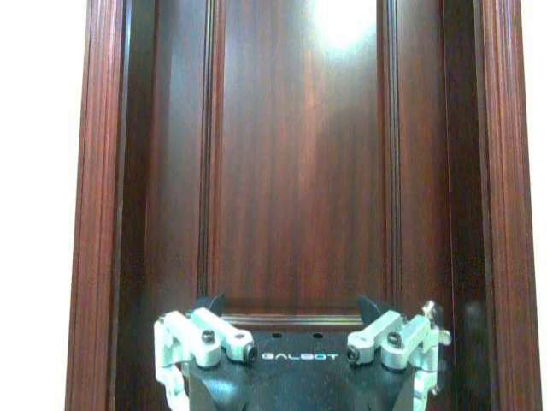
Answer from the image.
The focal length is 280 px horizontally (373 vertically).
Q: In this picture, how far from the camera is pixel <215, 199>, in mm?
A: Close to 610 millimeters.
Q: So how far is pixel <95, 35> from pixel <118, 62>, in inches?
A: About 2.6 inches.
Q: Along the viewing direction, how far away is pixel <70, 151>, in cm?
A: Depth: 53.2 centimeters.
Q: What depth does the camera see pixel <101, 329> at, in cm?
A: 48.2 centimeters from the camera.
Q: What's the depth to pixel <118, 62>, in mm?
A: About 523 millimeters.
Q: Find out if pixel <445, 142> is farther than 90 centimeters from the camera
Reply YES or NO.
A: NO
